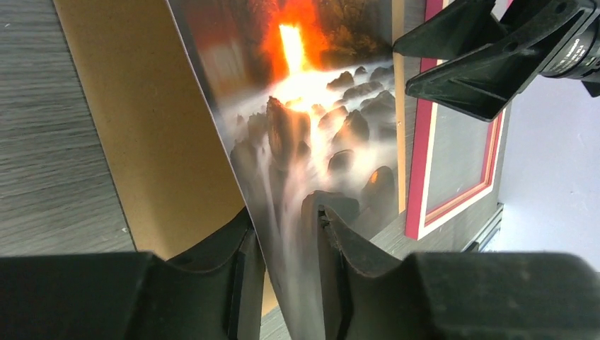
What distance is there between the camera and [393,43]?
12.42 inches

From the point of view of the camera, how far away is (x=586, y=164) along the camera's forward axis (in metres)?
0.662

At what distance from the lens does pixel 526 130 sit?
27.99 inches

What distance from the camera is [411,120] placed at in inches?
14.93

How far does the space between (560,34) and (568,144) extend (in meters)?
0.617

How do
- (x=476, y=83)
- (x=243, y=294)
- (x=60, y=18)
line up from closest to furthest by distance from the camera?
(x=243, y=294)
(x=60, y=18)
(x=476, y=83)

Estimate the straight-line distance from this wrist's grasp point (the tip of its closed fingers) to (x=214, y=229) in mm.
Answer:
86

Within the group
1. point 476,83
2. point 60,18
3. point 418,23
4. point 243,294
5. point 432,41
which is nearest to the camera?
point 243,294

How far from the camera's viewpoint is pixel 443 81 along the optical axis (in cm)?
25.8

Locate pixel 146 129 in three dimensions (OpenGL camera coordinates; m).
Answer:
(-0.086, 0.023, -0.169)

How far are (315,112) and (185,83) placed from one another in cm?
10.6

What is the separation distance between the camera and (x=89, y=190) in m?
0.156

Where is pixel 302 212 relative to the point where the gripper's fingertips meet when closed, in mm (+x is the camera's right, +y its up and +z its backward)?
(5, -17, -111)

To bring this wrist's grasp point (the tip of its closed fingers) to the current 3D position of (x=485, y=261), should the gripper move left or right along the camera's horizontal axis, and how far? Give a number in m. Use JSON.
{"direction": "right", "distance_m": 0.024}

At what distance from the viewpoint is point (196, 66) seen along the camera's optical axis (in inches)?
6.93

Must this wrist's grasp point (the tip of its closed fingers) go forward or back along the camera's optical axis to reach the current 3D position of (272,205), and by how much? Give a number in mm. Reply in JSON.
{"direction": "forward", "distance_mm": 84}

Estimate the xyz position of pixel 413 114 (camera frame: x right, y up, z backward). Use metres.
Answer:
(0.142, 0.070, -0.380)

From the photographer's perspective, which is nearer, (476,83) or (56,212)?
(56,212)

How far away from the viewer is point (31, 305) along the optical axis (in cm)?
3.1

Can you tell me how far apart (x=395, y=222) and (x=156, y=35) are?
1.114 feet

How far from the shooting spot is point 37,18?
0.430 ft

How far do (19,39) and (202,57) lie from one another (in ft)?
0.261

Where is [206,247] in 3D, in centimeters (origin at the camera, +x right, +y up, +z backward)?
(-2.7, -2.2, -8.7)

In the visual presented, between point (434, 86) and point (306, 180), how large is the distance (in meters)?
0.137

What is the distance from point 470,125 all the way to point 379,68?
1.032 feet

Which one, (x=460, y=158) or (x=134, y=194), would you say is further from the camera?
(x=460, y=158)

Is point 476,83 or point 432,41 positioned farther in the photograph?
point 432,41
